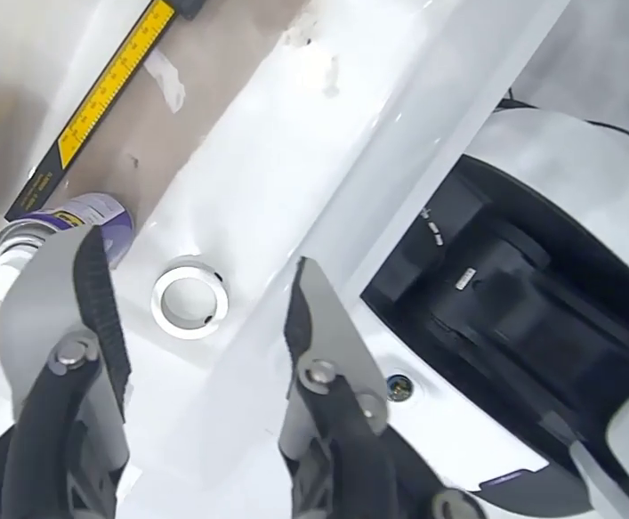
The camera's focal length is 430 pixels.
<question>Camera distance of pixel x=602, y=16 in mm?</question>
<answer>~1005 mm</answer>
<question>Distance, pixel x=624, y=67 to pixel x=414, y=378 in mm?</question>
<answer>~837 mm</answer>
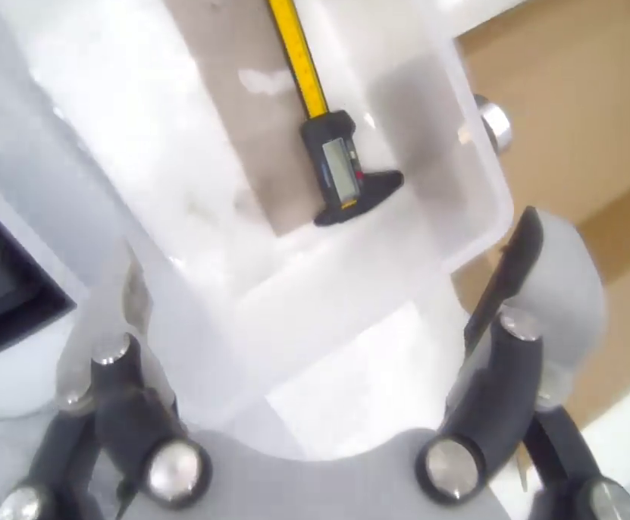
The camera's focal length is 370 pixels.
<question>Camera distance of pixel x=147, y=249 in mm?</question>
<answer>~238 mm</answer>
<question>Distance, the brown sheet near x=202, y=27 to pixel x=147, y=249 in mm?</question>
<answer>~142 mm</answer>
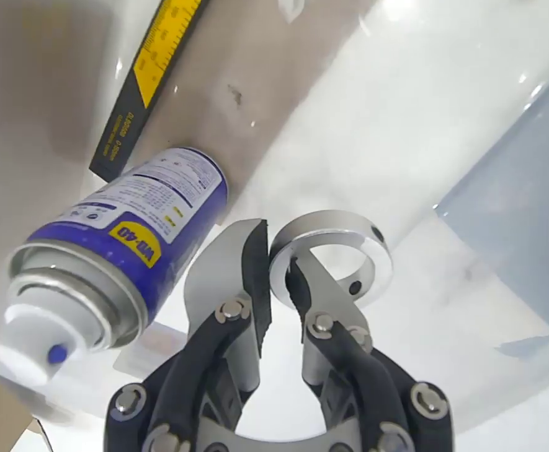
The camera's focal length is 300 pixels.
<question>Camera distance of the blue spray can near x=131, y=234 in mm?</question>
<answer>~94 mm</answer>
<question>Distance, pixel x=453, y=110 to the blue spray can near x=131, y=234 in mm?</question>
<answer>~142 mm</answer>
